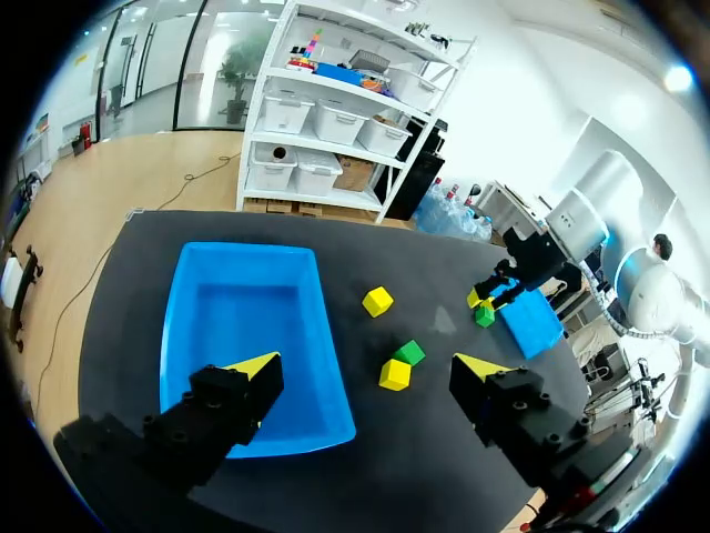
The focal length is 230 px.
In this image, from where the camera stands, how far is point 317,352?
0.24 meters

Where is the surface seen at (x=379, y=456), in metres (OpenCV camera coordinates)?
(0.017, 0.221, 0.214)

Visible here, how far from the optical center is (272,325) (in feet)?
0.91

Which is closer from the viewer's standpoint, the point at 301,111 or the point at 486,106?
the point at 301,111

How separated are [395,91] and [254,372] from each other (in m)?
1.67

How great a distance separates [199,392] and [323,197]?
1.63m

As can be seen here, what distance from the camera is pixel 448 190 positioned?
2.06 meters

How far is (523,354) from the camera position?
1.432 ft

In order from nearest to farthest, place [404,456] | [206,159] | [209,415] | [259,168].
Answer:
[209,415] < [404,456] < [259,168] < [206,159]

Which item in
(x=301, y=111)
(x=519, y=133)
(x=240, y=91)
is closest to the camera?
(x=301, y=111)

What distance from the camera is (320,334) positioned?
9.29 inches

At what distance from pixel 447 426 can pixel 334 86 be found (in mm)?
1491

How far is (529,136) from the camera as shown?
82.19 inches

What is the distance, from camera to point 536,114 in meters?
1.85

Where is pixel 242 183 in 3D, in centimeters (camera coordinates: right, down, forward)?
(-78.9, -56.0, 127.0)

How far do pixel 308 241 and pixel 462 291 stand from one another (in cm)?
34.4

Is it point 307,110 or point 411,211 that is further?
point 411,211

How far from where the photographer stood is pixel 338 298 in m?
0.35

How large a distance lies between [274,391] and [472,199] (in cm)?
301.2

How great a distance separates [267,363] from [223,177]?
1991 millimetres

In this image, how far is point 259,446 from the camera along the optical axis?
13.0 centimetres

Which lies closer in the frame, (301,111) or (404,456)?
(404,456)

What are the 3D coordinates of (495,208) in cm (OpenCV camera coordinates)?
(180.5, -88.1, 282.2)
